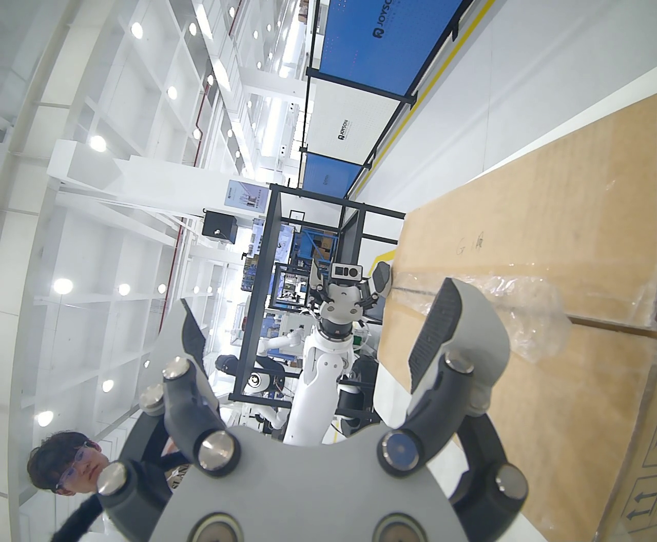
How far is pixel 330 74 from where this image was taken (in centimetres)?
233.2

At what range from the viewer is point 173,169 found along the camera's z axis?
10.493ft

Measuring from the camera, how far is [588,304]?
0.411 ft

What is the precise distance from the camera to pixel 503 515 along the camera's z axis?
56mm

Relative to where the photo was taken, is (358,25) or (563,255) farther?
(358,25)

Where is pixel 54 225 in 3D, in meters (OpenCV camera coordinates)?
(-2.979, -0.588, 2.655)

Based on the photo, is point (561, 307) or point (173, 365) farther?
point (561, 307)

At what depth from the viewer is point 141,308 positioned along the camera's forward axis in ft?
13.53

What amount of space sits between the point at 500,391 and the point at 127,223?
448.8 cm

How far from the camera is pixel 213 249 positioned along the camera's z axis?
473.0 cm

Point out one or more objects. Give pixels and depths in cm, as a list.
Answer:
- box (565, 231): 14.3 cm

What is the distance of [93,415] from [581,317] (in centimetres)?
513.9

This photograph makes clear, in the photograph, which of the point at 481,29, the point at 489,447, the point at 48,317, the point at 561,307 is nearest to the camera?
the point at 489,447

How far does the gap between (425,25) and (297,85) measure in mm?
3808

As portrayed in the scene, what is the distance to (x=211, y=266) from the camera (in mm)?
5238

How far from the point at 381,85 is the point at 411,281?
2.81 m

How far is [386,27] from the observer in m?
1.85

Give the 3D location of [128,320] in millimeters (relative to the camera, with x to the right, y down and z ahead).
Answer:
(-3016, 700, 3917)
